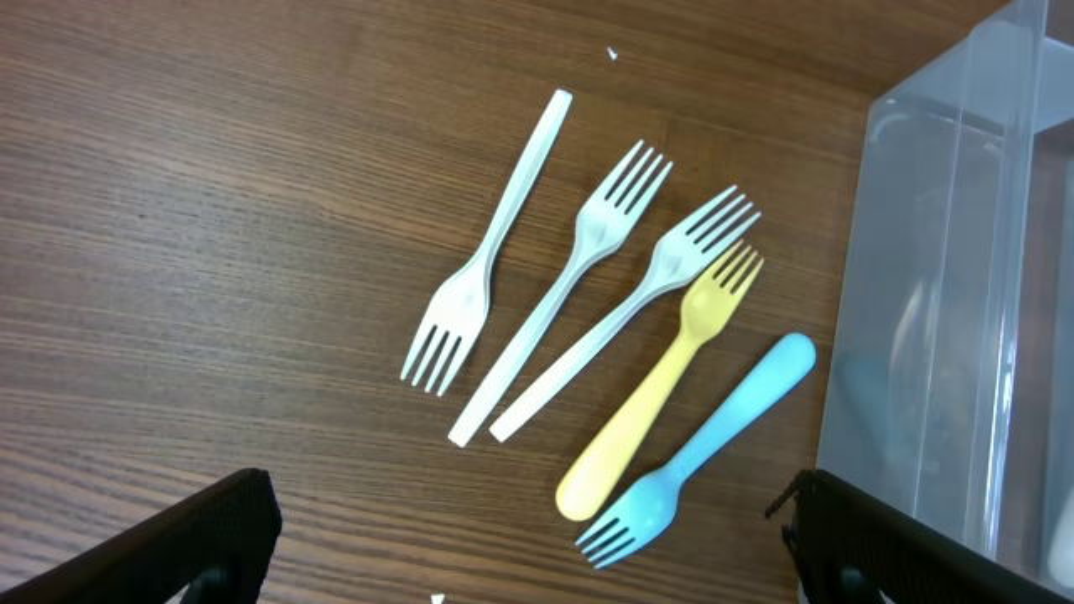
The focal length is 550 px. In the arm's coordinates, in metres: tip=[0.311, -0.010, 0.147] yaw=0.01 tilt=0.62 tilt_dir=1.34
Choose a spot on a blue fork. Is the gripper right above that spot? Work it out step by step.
Blue fork: at (640, 514)
Going straight down, the gripper lands at: (475, 426)
Gap right in the image ~ 0.075 m
Gap up in the image ~ -0.039 m
Image right, in the arm's axes = (cos(yaw), sin(yaw)) = (cos(0.01), sin(0.01)) = (1.000, 0.010)
Image up, in the arm's axes = (-sin(yaw), cos(yaw)) = (-0.010, 1.000)
Move = gap right * image right + gap up * image up = 0.075 * (1.000, 0.010) + (-0.039) * (-0.010, 1.000) = (0.075, -0.038) m
Goal = tip + move = (0.311, -0.010) + (0.075, -0.038) = (0.386, -0.048) m
Length of the move = sqrt(0.075**2 + (-0.038)**2) = 0.084 m
Lined up (within 0.02 m)? 0.084 >= 0.02, so no
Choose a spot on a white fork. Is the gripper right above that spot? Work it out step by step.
White fork: at (609, 215)
Going straight down, the gripper lands at: (475, 426)
Gap right in the image ~ 0.064 m
Gap up in the image ~ 0.103 m
Image right, in the arm's axes = (cos(yaw), sin(yaw)) = (cos(0.01), sin(0.01)) = (1.000, 0.010)
Image up, in the arm's axes = (-sin(yaw), cos(yaw)) = (-0.010, 1.000)
Move = gap right * image right + gap up * image up = 0.064 * (1.000, 0.010) + 0.103 * (-0.010, 1.000) = (0.063, 0.104) m
Goal = tip + move = (0.311, -0.010) + (0.063, 0.104) = (0.374, 0.094) m
Length of the move = sqrt(0.063**2 + 0.104**2) = 0.122 m
Lined up (within 0.02 m)? 0.122 >= 0.02, so no
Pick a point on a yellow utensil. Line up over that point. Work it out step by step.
Yellow utensil: at (722, 286)
Going straight down, the gripper lands at: (475, 426)
Gap right in the image ~ 0.125 m
Gap up in the image ~ 0.071 m
Image right, in the arm's axes = (cos(yaw), sin(yaw)) = (cos(0.01), sin(0.01)) = (1.000, 0.010)
Image up, in the arm's axes = (-sin(yaw), cos(yaw)) = (-0.010, 1.000)
Move = gap right * image right + gap up * image up = 0.125 * (1.000, 0.010) + 0.071 * (-0.010, 1.000) = (0.124, 0.072) m
Goal = tip + move = (0.311, -0.010) + (0.124, 0.072) = (0.435, 0.062) m
Length of the move = sqrt(0.124**2 + 0.072**2) = 0.143 m
Lined up before the move (within 0.02 m)? 0.143 >= 0.02, so no
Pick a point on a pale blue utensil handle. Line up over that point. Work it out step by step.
Pale blue utensil handle: at (784, 366)
Going straight down, the gripper lands at: (475, 426)
Gap right in the image ~ 0.154 m
Gap up in the image ~ 0.029 m
Image right, in the arm's axes = (cos(yaw), sin(yaw)) = (cos(0.01), sin(0.01)) = (1.000, 0.010)
Image up, in the arm's axes = (-sin(yaw), cos(yaw)) = (-0.010, 1.000)
Move = gap right * image right + gap up * image up = 0.154 * (1.000, 0.010) + 0.029 * (-0.010, 1.000) = (0.154, 0.031) m
Goal = tip + move = (0.311, -0.010) + (0.154, 0.031) = (0.465, 0.021) m
Length of the move = sqrt(0.154**2 + 0.031**2) = 0.157 m
Lined up before the move (within 0.02 m)? 0.157 >= 0.02, so no
